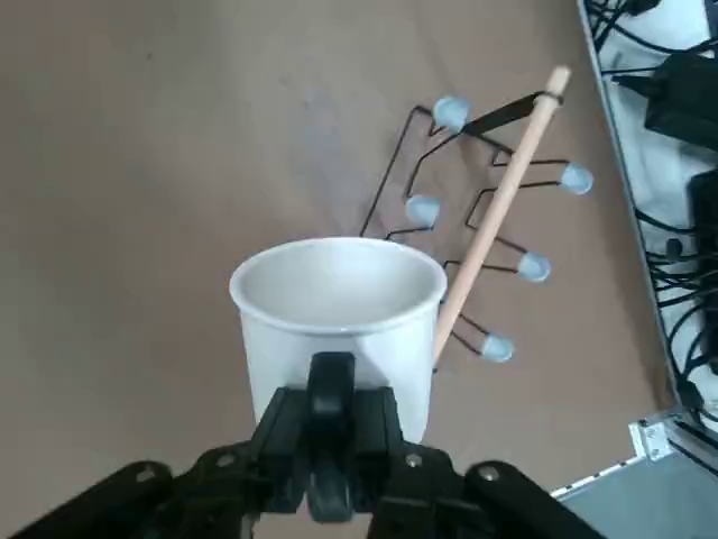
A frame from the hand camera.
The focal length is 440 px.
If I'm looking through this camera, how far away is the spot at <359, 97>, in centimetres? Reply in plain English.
Along the camera's viewing axis, the spot at <359, 97> is 46.4 centimetres out.
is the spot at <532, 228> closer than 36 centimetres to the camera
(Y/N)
N
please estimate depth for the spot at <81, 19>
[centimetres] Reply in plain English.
The range from the camera to the spot at <81, 19> is 42.3 centimetres.
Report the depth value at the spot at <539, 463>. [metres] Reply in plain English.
Along the camera's viewing axis, the spot at <539, 463> is 0.556 metres out.
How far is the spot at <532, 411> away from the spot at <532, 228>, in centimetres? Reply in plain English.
The actual distance between the spot at <532, 411> and the spot at <532, 228> is close to 23.0 centimetres.
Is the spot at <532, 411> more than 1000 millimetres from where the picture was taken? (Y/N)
N
